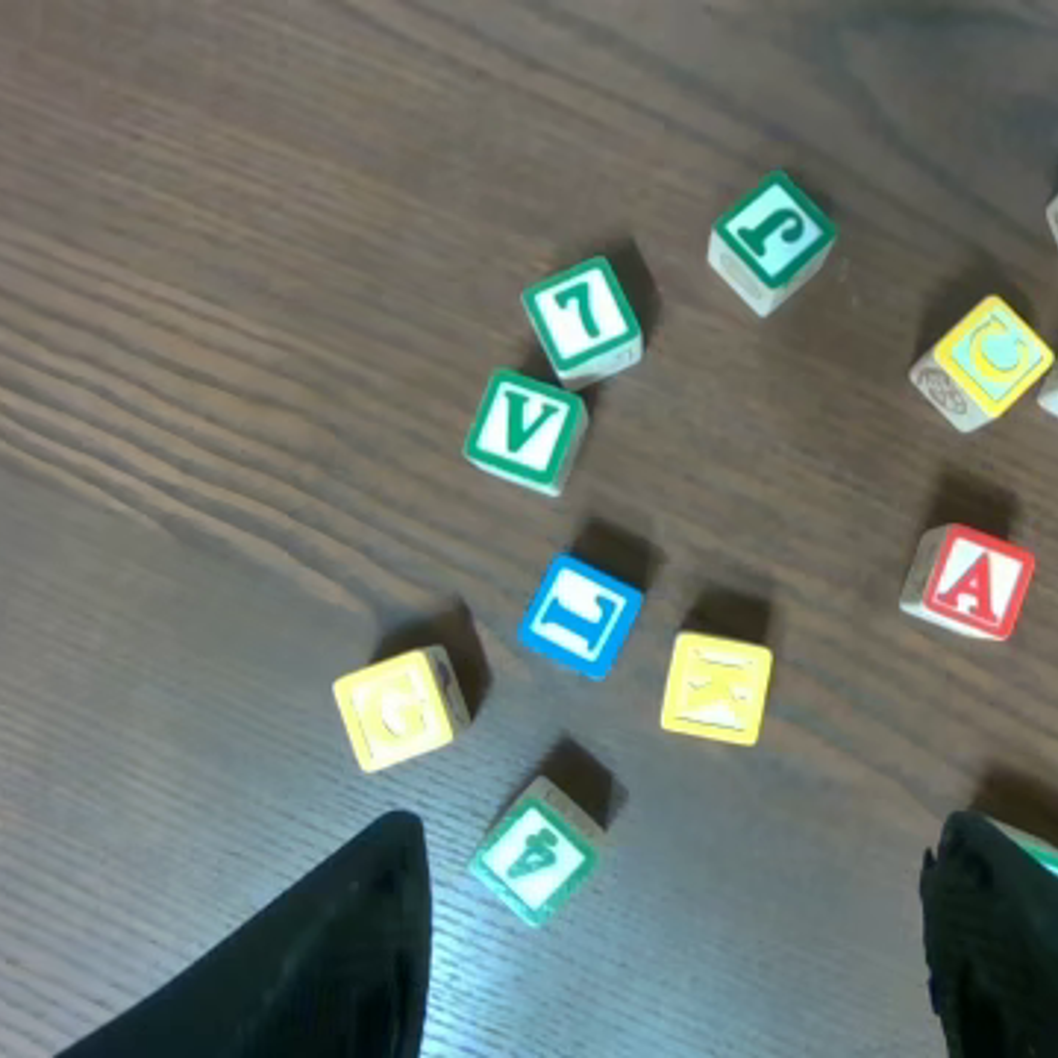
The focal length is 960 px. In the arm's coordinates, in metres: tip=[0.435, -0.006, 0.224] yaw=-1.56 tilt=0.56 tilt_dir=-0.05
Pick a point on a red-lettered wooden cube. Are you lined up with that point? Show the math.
Red-lettered wooden cube: pixel (968, 583)
Going straight down, the gripper lands at: (639, 697)
Gap right in the image ≈ 0.102 m
Gap up in the image ≈ 0.038 m
Image right, in the arm's axes = (cos(yaw), sin(yaw)) = (cos(-1.56), sin(-1.56)) = (0.011, -1.000)
Image up, in the arm's axes = (-sin(yaw), cos(yaw)) = (1.000, 0.011)
Move = gap right × image right + gap up × image up = 0.102 × (0.011, -1.000) + 0.038 × (1.000, 0.011) = (0.039, -0.102) m
Target = tip + move = (0.435, -0.006) + (0.039, -0.102) = (0.474, -0.108) m
Length of the move = √(0.039² + (-0.102)²) = 0.109 m
Lined up (within 0.02 m)? 0.109 ≥ 0.02, so no
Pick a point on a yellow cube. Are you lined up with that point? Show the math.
Yellow cube: pixel (718, 665)
Going straight down, the gripper lands at: (639, 697)
Gap right in the image ≈ 0.024 m
Gap up in the image ≈ 0.012 m
Image right, in the arm's axes = (cos(yaw), sin(yaw)) = (cos(-1.56), sin(-1.56)) = (0.011, -1.000)
Image up, in the arm's axes = (-sin(yaw), cos(yaw)) = (1.000, 0.011)
Move = gap right × image right + gap up × image up = 0.024 × (0.011, -1.000) + 0.012 × (1.000, 0.011) = (0.012, -0.024) m
Target = tip + move = (0.435, -0.006) + (0.012, -0.024) = (0.447, -0.030) m
Length of the move = √(0.012² + (-0.024)²) = 0.027 m
Lined up (within 0.02 m)? 0.027 ≥ 0.02, so no
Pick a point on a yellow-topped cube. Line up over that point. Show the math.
Yellow-topped cube: pixel (988, 362)
Going straight down, the gripper lands at: (639, 697)
Gap right in the image ≈ 0.110 m
Gap up in the image ≈ 0.108 m
Image right, in the arm's axes = (cos(yaw), sin(yaw)) = (cos(-1.56), sin(-1.56)) = (0.011, -1.000)
Image up, in the arm's axes = (-sin(yaw), cos(yaw)) = (1.000, 0.011)
Move = gap right × image right + gap up × image up = 0.110 × (0.011, -1.000) + 0.108 × (1.000, 0.011) = (0.109, -0.109) m
Target = tip + move = (0.435, -0.006) + (0.109, -0.109) = (0.544, -0.115) m
Length of the move = √(0.109² + (-0.109)²) = 0.154 m
Lined up already (within 0.02 m)? 0.154 ≥ 0.02, so no
